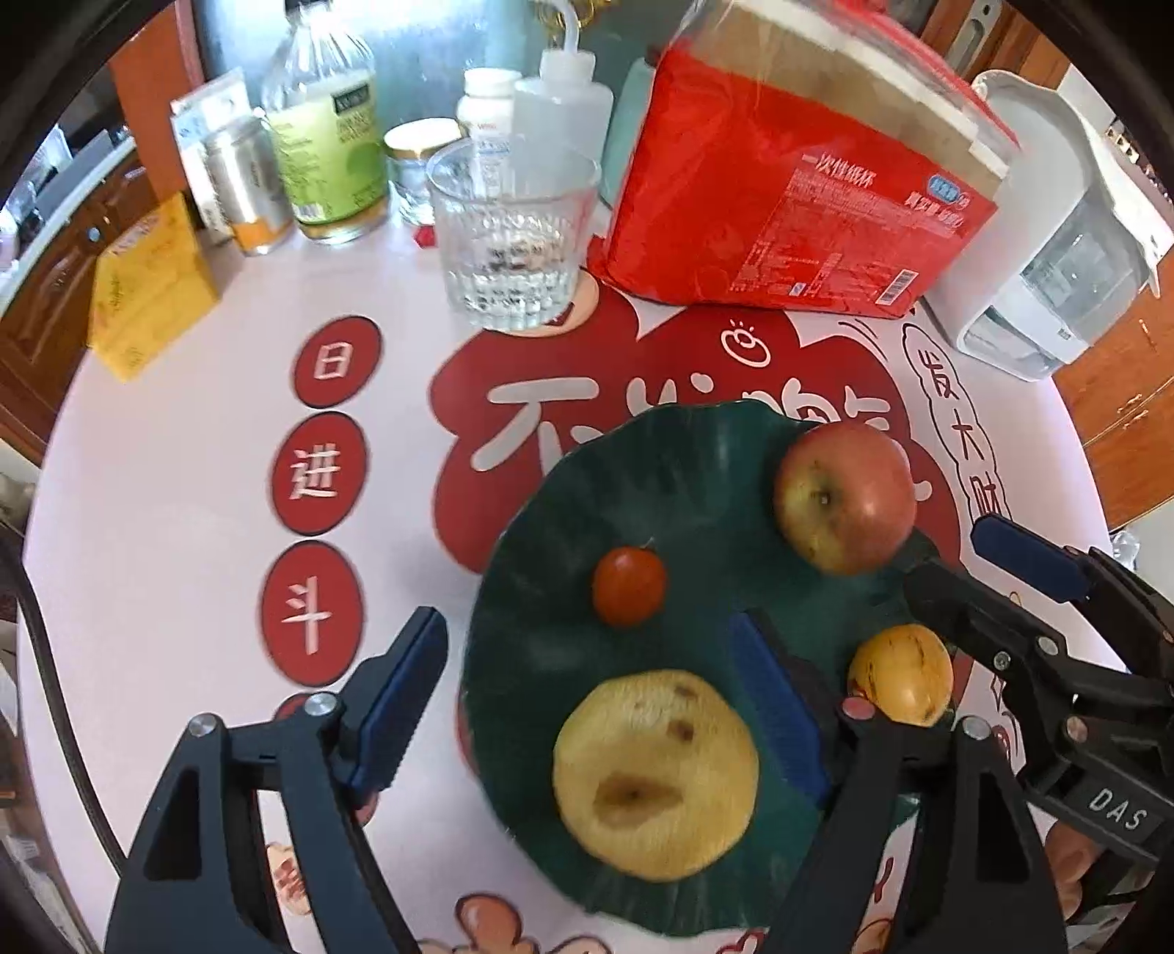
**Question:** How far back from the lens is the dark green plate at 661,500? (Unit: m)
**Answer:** around 0.187 metres

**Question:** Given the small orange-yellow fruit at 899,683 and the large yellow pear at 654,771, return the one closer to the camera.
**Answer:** the large yellow pear

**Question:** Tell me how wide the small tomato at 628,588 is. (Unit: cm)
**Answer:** around 2.8 centimetres

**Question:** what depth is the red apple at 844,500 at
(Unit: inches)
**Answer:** around 6.1 inches

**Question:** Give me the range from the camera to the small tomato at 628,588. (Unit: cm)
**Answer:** around 16.1 centimetres

